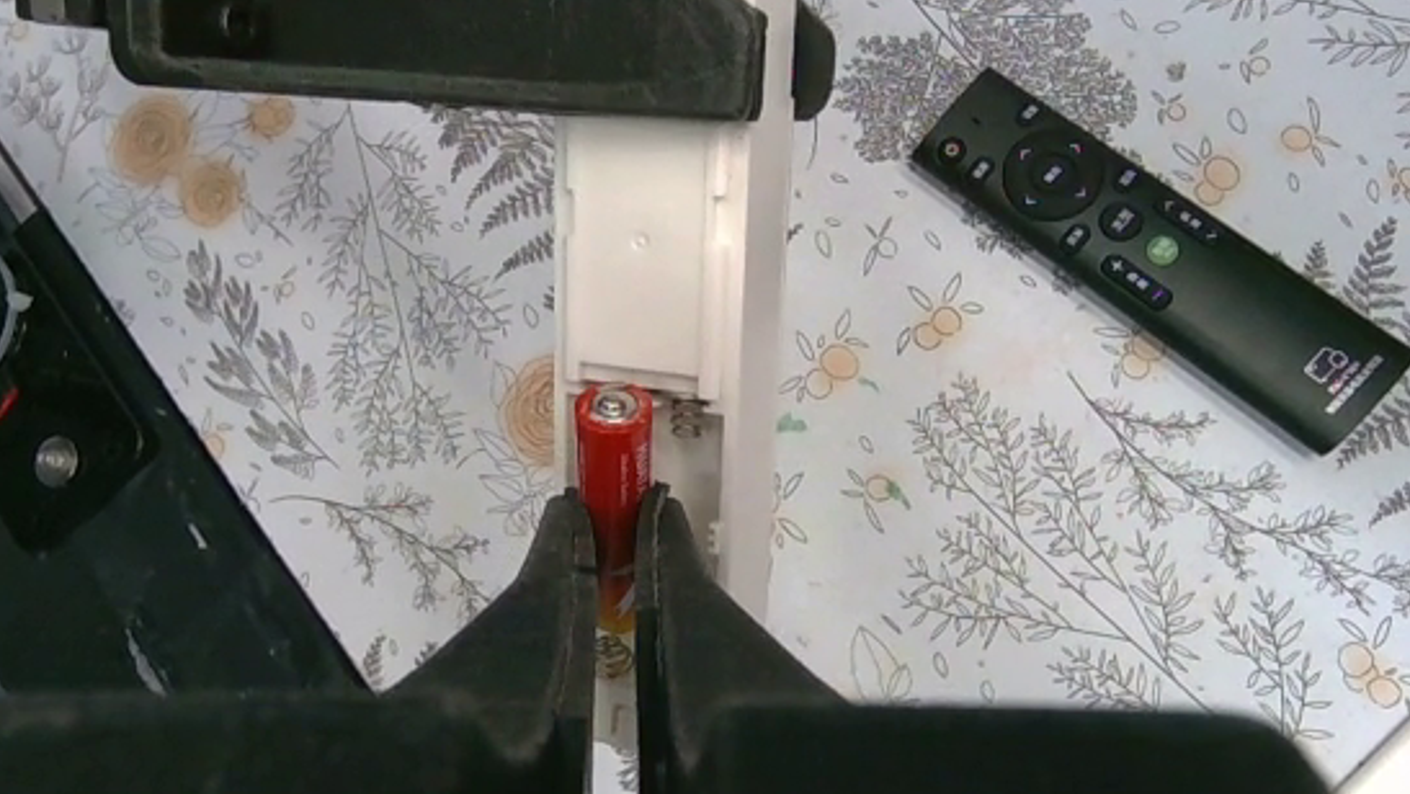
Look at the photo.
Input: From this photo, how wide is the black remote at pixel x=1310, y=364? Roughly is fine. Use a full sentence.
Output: The black remote at pixel x=1310, y=364 is roughly 4 centimeters across.
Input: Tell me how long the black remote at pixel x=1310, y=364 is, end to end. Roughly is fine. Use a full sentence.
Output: Physically, the black remote at pixel x=1310, y=364 is about 15 centimeters in length.
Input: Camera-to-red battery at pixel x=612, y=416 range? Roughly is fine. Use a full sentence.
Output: The photo places the red battery at pixel x=612, y=416 at a depth of 13 centimeters.
